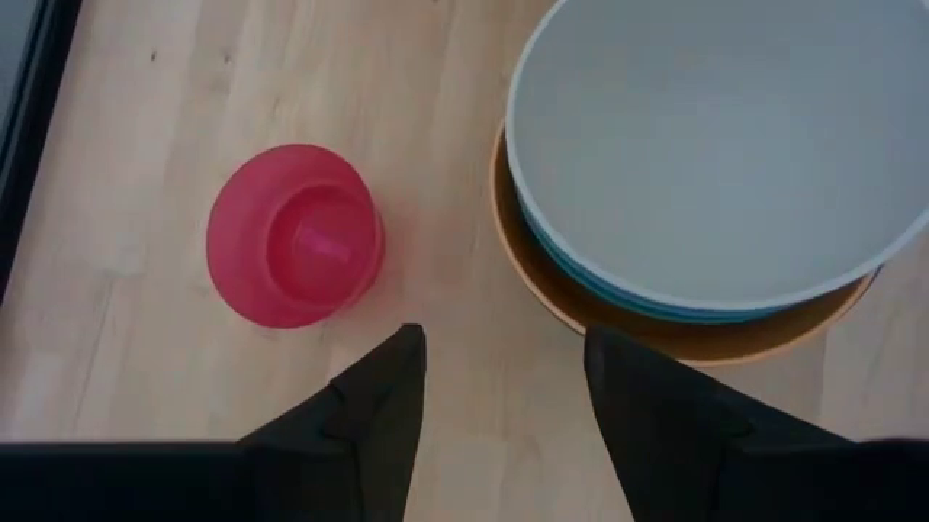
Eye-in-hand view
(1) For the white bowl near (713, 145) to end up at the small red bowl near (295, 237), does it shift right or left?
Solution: left
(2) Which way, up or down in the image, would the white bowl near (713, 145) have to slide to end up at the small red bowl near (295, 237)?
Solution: down
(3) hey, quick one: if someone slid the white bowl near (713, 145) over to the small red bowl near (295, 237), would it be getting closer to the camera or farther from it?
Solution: farther
